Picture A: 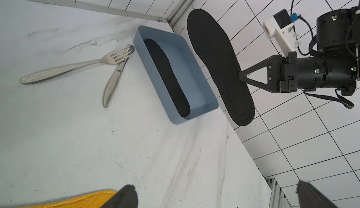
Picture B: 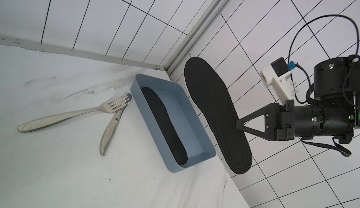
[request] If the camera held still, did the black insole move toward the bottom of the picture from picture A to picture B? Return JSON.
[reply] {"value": "yes"}
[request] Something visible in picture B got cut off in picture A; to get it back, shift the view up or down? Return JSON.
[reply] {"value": "up"}
